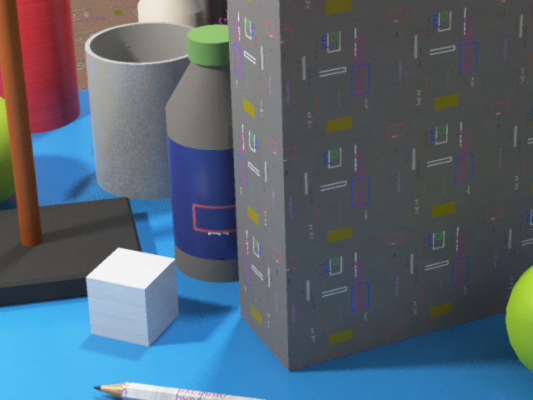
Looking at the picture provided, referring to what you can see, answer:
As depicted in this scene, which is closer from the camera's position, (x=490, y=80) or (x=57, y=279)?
(x=490, y=80)

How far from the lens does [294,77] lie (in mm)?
681

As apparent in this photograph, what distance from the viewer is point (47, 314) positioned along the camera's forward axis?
81.0 cm

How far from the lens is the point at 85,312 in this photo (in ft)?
2.658

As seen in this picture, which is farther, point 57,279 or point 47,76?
point 47,76

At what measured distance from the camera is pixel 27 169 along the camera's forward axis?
82.9 centimetres

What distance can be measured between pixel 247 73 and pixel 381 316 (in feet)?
0.486

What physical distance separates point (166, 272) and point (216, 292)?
0.053 meters

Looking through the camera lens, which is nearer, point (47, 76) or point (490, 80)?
point (490, 80)

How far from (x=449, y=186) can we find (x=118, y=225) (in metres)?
0.223

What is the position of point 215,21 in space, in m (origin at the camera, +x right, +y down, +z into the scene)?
(-0.034, -0.119, 0.969)

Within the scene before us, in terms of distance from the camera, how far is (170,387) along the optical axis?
28.55 inches

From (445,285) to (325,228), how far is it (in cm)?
8.7

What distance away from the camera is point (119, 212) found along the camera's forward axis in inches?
34.90

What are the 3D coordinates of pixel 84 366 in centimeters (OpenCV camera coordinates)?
(-9.5, 8.7, 76.1)

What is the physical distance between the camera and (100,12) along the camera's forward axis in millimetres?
3837

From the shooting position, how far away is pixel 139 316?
770mm
